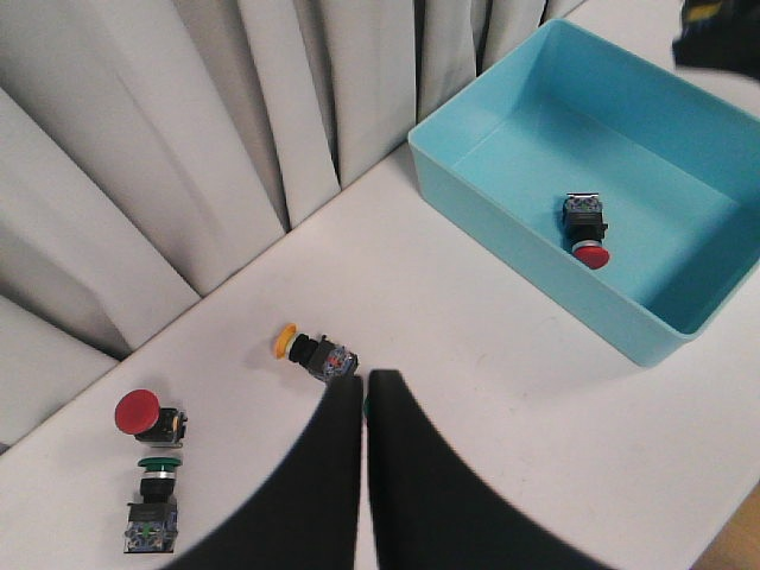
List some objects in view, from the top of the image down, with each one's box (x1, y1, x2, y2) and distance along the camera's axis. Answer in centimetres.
1. gray curtain: [0, 0, 582, 444]; 44.2 cm
2. blue plastic bin: [410, 20, 760, 366]; 64.8 cm

